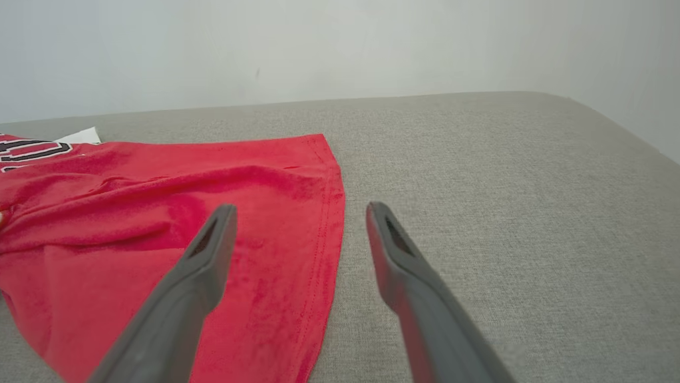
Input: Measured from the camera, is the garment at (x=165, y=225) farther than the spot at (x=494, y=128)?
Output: nope
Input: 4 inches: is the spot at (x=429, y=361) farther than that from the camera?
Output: nope
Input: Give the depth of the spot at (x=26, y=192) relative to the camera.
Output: approx. 217 millimeters
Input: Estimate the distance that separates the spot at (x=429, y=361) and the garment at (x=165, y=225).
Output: approx. 202 millimeters
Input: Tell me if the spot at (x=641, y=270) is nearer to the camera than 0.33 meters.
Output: yep
